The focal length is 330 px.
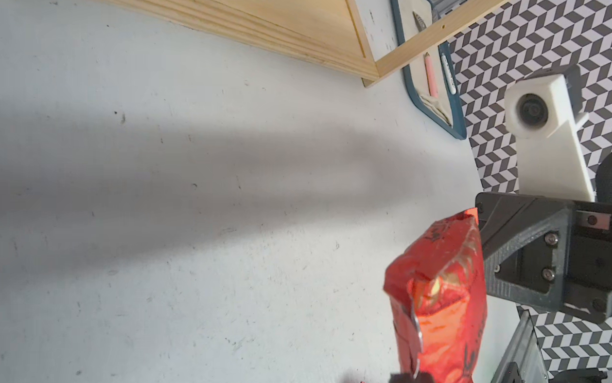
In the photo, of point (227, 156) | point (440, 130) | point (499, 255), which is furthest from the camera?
point (440, 130)

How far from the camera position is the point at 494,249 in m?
0.15

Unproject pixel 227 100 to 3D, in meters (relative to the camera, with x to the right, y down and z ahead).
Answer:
(-0.053, -0.062, 0.265)

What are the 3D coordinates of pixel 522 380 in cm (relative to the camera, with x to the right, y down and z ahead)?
(36.5, 30.6, 48.1)

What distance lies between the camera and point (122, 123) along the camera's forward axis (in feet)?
0.70

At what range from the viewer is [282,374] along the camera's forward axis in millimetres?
228

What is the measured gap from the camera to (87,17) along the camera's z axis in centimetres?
21.9

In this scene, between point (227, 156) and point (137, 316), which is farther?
point (227, 156)

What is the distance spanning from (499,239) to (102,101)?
0.23 meters

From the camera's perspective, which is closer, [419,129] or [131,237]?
[131,237]

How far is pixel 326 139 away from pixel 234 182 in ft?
0.38

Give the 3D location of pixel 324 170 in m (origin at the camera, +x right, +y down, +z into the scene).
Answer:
(0.022, -0.018, 0.316)

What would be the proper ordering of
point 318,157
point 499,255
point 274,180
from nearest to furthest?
point 499,255 → point 274,180 → point 318,157

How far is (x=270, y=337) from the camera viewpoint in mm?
231

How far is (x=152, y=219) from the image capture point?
20.8 centimetres

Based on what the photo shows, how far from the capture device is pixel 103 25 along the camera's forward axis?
223 mm

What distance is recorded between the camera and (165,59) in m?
0.24

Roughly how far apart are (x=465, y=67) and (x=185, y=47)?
2.266 feet

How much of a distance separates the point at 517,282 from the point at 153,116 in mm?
234

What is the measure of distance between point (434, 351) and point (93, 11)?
0.794 ft

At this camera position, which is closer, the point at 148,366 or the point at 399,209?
the point at 148,366

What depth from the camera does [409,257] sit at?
107 millimetres

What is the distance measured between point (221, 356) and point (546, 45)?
786 millimetres
